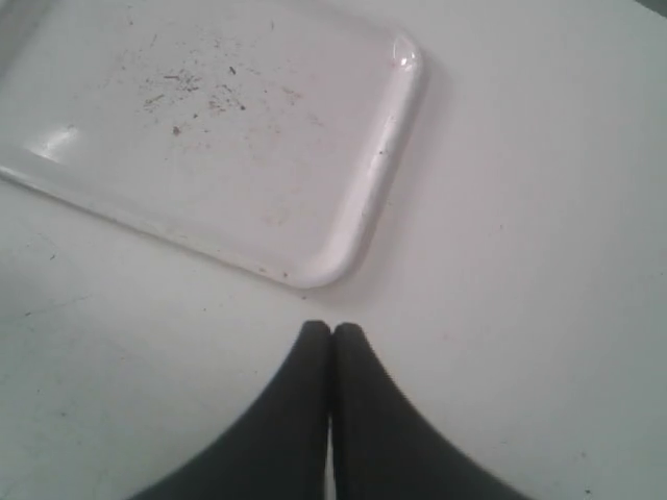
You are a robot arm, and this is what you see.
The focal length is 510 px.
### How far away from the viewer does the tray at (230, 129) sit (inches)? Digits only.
13

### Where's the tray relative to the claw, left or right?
left

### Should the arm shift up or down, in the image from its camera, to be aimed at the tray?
up

